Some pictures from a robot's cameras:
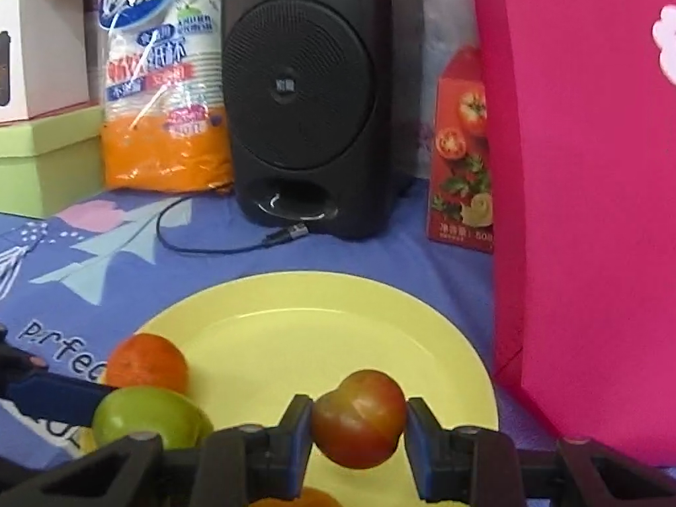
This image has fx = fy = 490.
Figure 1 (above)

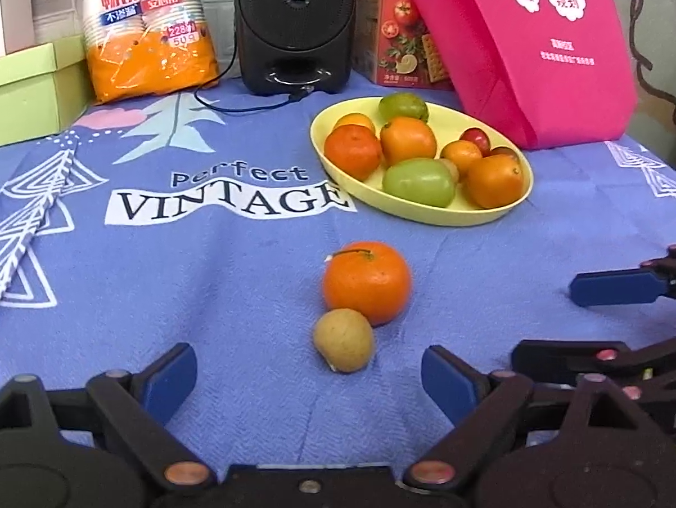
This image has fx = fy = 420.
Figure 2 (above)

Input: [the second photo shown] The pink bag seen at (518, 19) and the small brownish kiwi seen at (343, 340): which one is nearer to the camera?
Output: small brownish kiwi
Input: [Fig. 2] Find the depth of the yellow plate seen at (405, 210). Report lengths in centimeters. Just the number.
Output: 26.2
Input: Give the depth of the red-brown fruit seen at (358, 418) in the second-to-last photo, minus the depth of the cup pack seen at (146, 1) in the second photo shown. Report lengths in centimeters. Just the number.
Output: -24.9
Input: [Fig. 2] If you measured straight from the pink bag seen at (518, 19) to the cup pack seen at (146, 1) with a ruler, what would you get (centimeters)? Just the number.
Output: 39.6
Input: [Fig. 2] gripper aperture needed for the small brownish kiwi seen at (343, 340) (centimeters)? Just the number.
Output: 2.4
